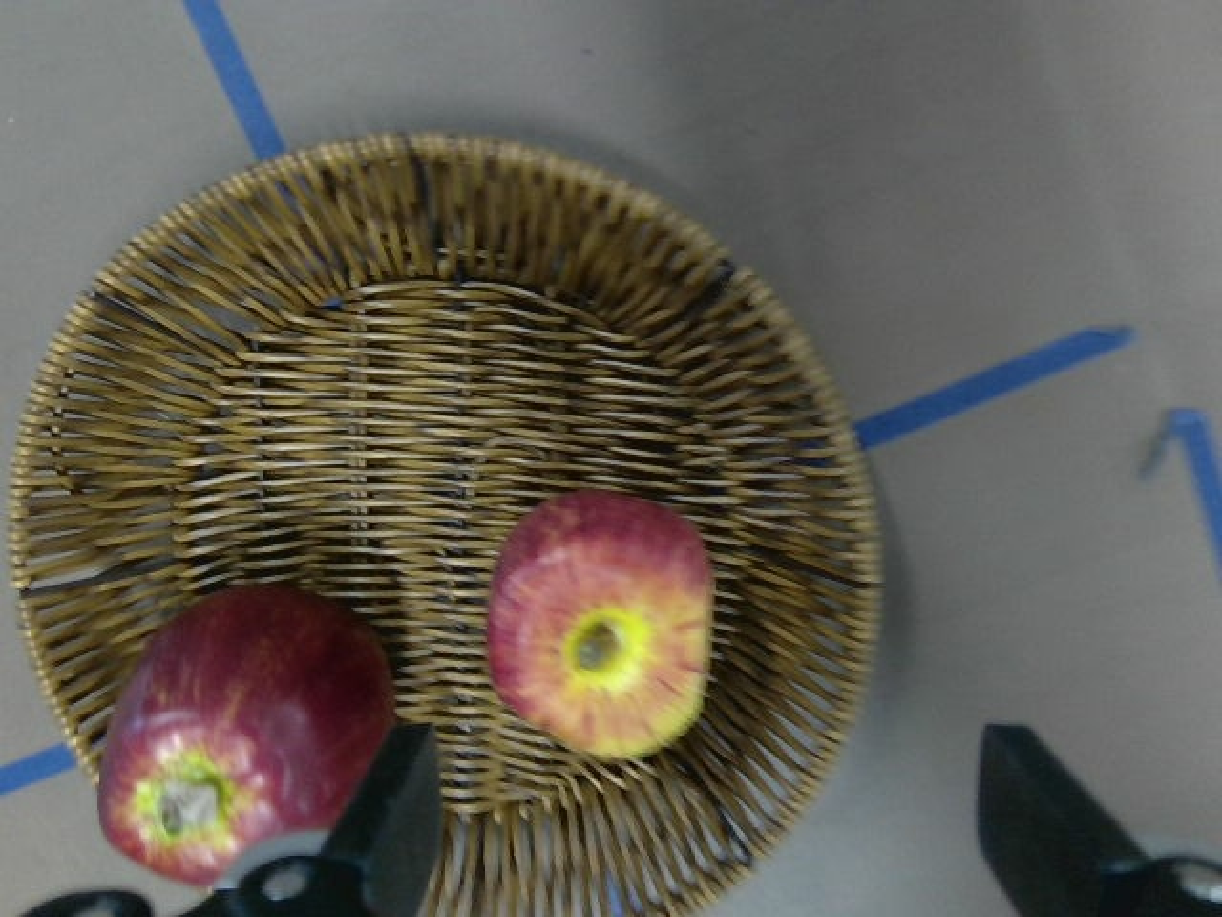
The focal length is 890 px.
the apple at (600, 600) real width (inches) = 2
which nearer the apple at (600, 600) or the wicker basket at (384, 342) = apple
